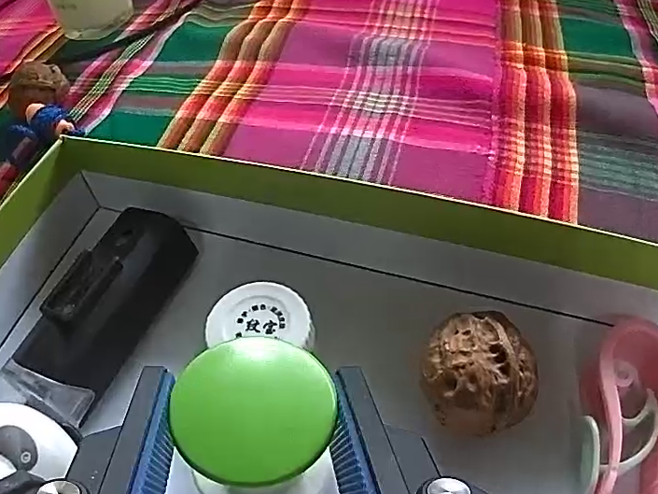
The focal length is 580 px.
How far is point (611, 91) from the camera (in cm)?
19.8
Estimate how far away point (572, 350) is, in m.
0.14
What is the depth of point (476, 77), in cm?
21.2
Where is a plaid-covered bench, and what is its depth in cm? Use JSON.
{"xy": [437, 63], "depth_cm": 22.6}
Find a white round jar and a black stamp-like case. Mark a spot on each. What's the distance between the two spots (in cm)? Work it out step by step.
White round jar: at (261, 320), depth ≈ 14.2 cm
Black stamp-like case: at (110, 297), depth ≈ 15.5 cm
Offset in the image plane ≈ 4.1 cm
Depth offset = 15.5 - 14.2 = 1.3 cm
Straight-line distance = sqrt(offset in the image plane^2 + depth offset^2) = sqrt(4.1^2 + 1.3^2) = 4.3 cm
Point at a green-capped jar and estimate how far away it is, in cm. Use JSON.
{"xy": [255, 409], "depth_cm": 10.7}
